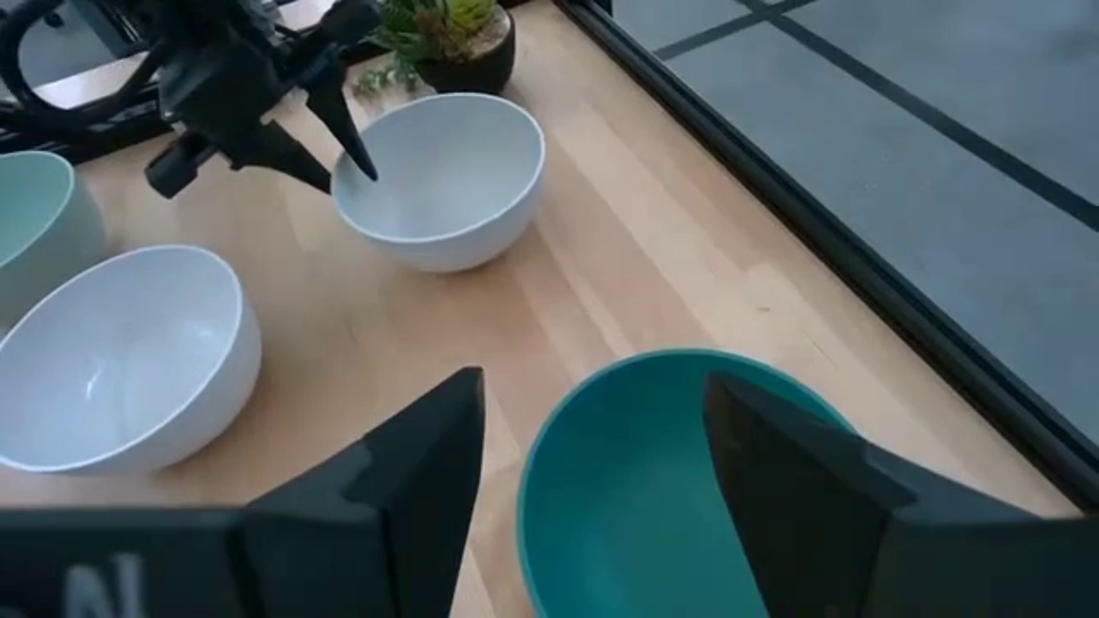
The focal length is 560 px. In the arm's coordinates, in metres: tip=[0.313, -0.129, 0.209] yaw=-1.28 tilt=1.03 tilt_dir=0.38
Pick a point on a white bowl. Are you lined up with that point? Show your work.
White bowl: pixel (131, 352)
Where the gripper would land, going straight down: (624, 598)
Error right in the picture ≈ -0.321 m
Error up in the picture ≈ 0.150 m
Picture right, in the arm's axes = (cos(yaw), sin(yaw)) = (cos(-1.28), sin(-1.28)) = (0.287, -0.958)
Picture up, in the arm's axes = (-sin(yaw), cos(yaw)) = (0.958, 0.287)
Move = error right · picture right + error up · picture up = -0.321 · (0.287, -0.958) + 0.150 · (0.958, 0.287) = (0.052, 0.351) m
New position = tip + move = (0.313, -0.129) + (0.052, 0.351) = (0.365, 0.222) m
Length of the move = √(0.052² + 0.351²) = 0.355 m
Lined up (within 0.02 m)? 0.355 ≥ 0.02, so no
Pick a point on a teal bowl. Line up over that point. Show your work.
Teal bowl: pixel (631, 551)
Where the gripper would land, going straight down: (624, 598)
Error right in the picture ≈ 0.005 m
Error up in the picture ≈ 0.020 m
Picture right, in the arm's axes = (cos(yaw), sin(yaw)) = (cos(-1.28), sin(-1.28)) = (0.287, -0.958)
Picture up, in the arm's axes = (-sin(yaw), cos(yaw)) = (0.958, 0.287)
Move = error right · picture right + error up · picture up = 0.005 · (0.287, -0.958) + 0.020 · (0.958, 0.287) = (0.021, 0.001) m
New position = tip + move = (0.313, -0.129) + (0.021, 0.001) = (0.334, -0.128) m
Length of the move = √(0.021² + 0.001²) = 0.021 m
Lined up already (within 0.02 m)? 0.021 ≥ 0.02, so no
